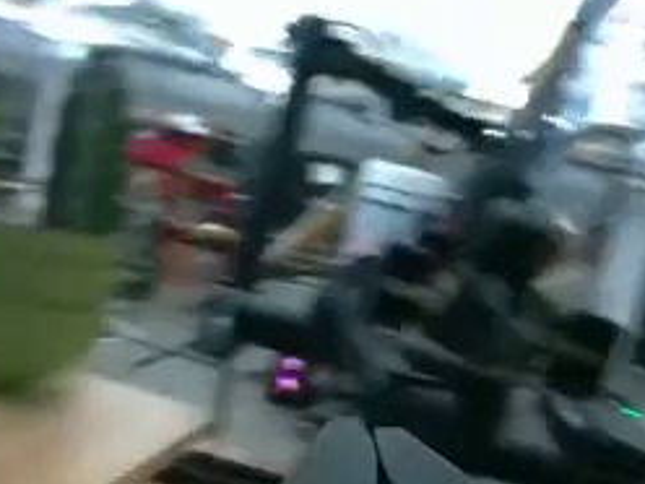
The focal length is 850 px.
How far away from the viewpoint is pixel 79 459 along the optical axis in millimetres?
393

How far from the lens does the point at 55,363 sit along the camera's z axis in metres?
0.467

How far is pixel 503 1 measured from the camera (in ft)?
13.906

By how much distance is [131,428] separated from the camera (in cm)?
45.3

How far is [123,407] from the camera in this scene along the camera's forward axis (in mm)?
485
